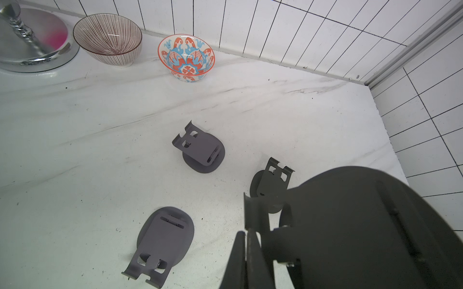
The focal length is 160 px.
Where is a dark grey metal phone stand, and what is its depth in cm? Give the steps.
Pixel: (201, 147)
Opposite edges: (183, 135), (218, 165)
Span in the image = √((218 - 183)² + (165 - 135)²) = 46 px
Actual span ≈ 9.0 cm
Depth = focal length × actual span / span in the image = 160 × 9.0 / 46 = 31.3 cm
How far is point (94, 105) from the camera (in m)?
0.315
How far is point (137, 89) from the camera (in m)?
0.352
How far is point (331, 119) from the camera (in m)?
0.485
